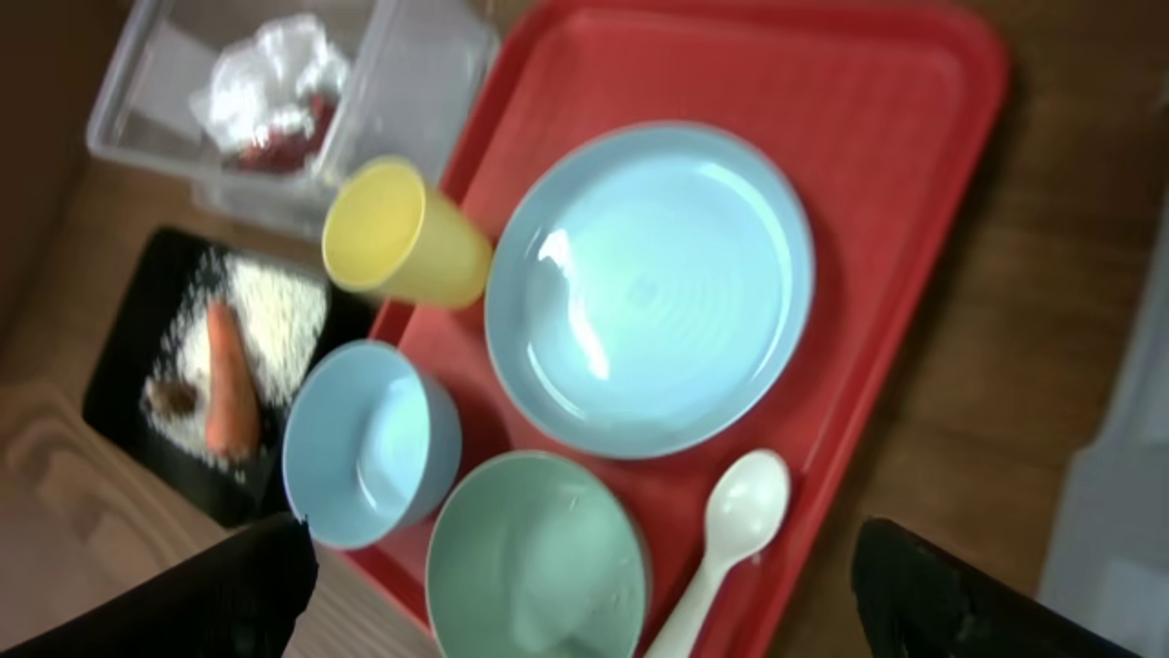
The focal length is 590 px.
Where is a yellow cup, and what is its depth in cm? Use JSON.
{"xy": [379, 231], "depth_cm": 36.4}
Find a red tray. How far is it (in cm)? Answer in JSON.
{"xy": [859, 88], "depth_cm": 30.9}
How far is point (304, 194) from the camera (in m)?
0.344
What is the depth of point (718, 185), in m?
0.327
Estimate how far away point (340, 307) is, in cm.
40.4
